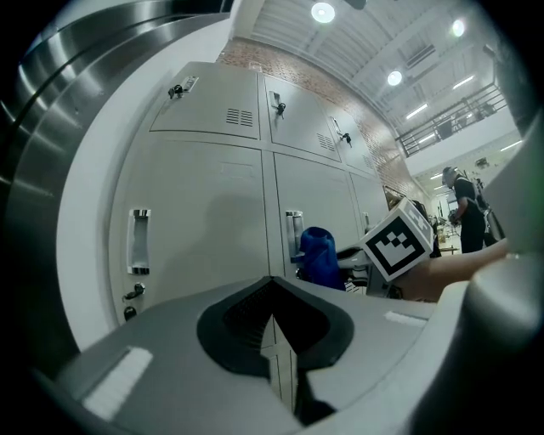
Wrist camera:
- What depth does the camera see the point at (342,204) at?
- 0.344 m.
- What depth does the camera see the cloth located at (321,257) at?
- 0.198 m.
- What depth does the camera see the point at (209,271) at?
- 0.186 m.
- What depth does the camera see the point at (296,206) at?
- 0.277 m.
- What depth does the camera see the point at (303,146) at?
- 0.336 m.
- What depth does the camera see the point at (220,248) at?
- 0.201 m.
